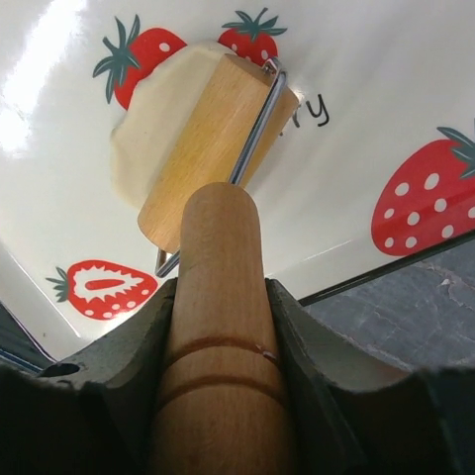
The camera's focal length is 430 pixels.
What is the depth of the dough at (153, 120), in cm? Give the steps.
Physical span ≈ 9.0 cm
Edge pixels: (114, 188), (200, 43)
Apparent span = √((200 - 114)² + (188 - 43)²) = 169 px
Distance = focal length · physical span / apparent span = 430 · 9.0 / 169 = 22.9 cm
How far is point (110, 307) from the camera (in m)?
0.282
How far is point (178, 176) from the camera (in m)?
0.198
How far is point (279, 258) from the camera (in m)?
0.264
